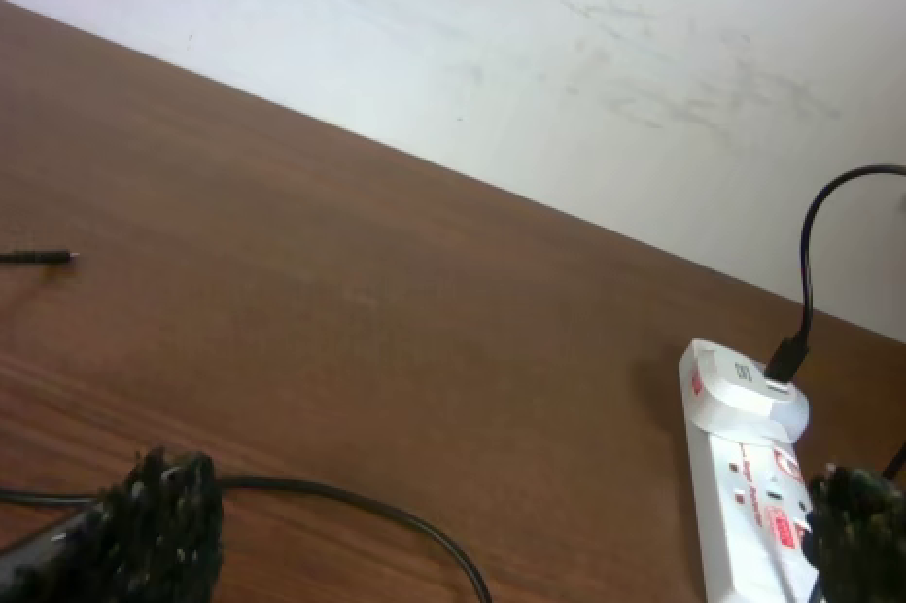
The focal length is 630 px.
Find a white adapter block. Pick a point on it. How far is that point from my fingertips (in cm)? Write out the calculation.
Where the fingertips would meet: pixel (525, 490), depth ~ 9.5 cm
White adapter block: pixel (751, 495), depth ~ 33.4 cm
Ahead = object depth - fingertip depth = 33.4 - 9.5 = 23.9 cm
Right of the fingertips ~ 12.0 cm
Down from the fingertips ~ 9.1 cm
Straight-line distance = sqrt(ahead**2 + right**2 + down**2) = sqrt(23.9**2 + 12.0**2 + 9.1**2) = 28.2 cm
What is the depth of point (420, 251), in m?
0.477
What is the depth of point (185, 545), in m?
0.084
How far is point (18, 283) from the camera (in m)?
0.317
